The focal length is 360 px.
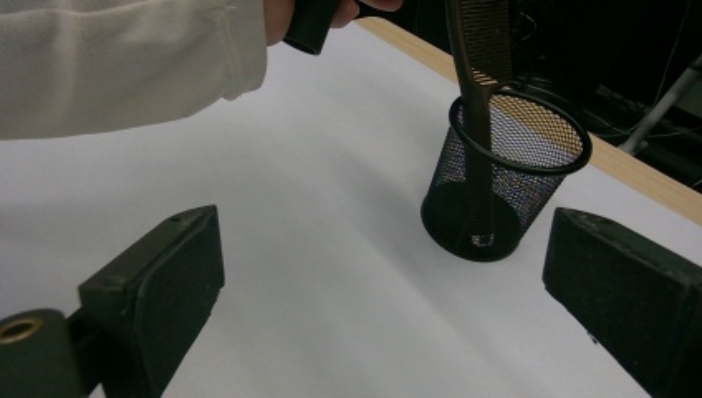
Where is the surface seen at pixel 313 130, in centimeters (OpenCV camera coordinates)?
(-3.7, -7.0, 37.0)

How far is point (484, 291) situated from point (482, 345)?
0.135ft

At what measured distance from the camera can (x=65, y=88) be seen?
0.587ft

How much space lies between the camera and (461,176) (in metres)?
0.238

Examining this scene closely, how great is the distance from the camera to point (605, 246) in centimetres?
7.3

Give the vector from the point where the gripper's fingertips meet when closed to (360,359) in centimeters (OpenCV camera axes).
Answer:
(-0.3, 9.1, 10.6)

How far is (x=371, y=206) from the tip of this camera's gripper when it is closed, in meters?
0.192

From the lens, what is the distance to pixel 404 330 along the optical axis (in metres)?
0.233

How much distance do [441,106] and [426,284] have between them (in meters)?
0.241

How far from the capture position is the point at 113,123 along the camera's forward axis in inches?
7.90

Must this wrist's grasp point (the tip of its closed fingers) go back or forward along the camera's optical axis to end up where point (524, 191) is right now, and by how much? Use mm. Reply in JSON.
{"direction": "forward", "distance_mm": 107}

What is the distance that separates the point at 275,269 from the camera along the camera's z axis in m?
0.255

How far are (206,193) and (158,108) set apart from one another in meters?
0.105

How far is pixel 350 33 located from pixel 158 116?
400 mm

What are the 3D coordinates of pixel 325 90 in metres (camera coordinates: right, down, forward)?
(-0.029, -0.127, 0.423)

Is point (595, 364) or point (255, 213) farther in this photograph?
point (255, 213)

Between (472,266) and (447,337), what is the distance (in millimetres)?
63

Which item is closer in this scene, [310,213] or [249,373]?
[249,373]

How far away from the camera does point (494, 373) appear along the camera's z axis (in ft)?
0.717

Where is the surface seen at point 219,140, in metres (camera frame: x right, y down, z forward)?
(-0.126, -0.056, 0.346)

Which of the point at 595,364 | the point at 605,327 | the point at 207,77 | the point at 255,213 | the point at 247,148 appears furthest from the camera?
the point at 247,148

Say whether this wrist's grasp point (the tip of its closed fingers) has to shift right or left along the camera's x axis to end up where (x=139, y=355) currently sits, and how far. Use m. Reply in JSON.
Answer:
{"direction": "left", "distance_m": 0.042}

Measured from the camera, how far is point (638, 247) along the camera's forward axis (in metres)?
0.069

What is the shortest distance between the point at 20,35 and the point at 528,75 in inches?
83.25

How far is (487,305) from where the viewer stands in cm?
25.0

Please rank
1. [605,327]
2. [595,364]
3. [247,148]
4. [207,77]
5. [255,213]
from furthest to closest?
1. [247,148]
2. [255,213]
3. [595,364]
4. [207,77]
5. [605,327]

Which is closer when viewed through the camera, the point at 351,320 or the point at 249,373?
the point at 249,373
